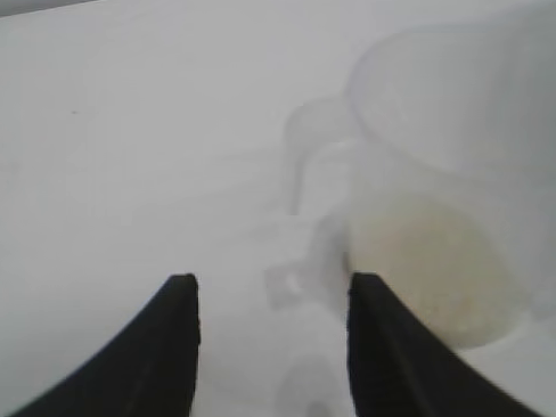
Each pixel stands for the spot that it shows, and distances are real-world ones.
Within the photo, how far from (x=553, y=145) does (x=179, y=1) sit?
230 millimetres

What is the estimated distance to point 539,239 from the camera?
22.1 centimetres

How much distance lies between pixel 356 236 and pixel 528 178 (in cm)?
8.0

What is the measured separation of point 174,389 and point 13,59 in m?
0.27

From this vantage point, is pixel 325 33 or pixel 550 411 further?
pixel 325 33

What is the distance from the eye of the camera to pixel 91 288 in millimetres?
210

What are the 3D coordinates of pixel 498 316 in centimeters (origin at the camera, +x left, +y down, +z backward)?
(-7.3, 3.6, -19.9)

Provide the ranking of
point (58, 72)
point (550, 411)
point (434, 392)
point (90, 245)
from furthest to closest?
point (58, 72)
point (90, 245)
point (550, 411)
point (434, 392)

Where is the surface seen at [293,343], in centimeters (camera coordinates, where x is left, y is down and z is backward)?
(-0.5, 4.4, -19.3)

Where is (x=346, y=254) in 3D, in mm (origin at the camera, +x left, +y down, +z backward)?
(-25, 17, -218)

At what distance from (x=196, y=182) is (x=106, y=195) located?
3.7 centimetres

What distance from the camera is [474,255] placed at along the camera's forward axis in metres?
0.22

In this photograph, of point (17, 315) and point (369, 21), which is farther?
point (369, 21)

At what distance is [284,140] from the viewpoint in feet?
0.86

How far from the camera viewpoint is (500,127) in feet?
0.88

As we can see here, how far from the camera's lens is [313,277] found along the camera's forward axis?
0.21 meters

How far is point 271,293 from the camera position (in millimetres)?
207

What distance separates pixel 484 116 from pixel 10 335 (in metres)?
0.22

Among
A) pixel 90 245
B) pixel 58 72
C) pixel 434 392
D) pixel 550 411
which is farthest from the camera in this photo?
pixel 58 72

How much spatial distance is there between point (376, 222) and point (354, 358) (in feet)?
0.38

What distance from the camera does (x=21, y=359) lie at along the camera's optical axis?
0.19 metres

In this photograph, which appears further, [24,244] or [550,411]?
[24,244]

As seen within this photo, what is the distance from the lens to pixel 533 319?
0.20 metres
